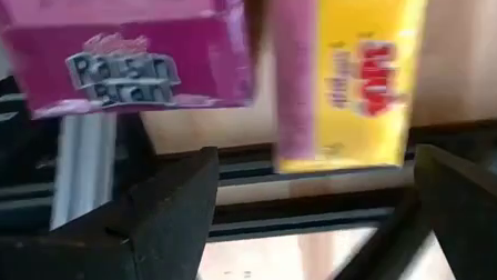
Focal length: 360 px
- What side-to-side motion aligns the claw with the magenta cereal box seen at [124, 42], in millimetres?
- Left 53 millimetres
- Vertically, in the gripper's view, how far is the magenta cereal box seen at [124, 42] from the jaws' center line, in millimetres?
- Up 36 millimetres
